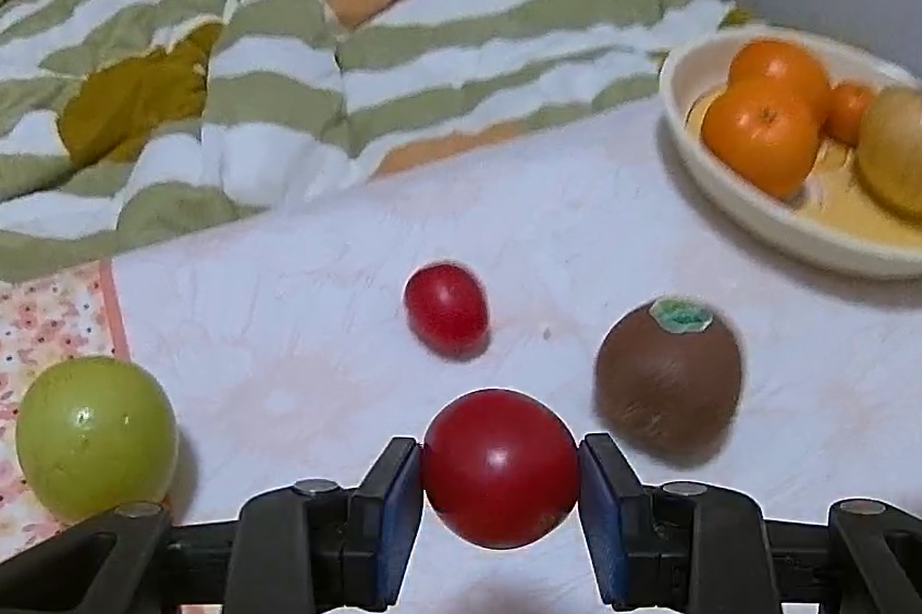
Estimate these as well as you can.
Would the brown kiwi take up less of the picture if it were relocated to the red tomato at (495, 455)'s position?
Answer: no
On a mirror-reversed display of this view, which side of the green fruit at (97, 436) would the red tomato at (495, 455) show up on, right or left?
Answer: left
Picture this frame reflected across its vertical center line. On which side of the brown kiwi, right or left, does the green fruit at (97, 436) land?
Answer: right
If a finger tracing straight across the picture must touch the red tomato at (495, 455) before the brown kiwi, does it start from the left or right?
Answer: left
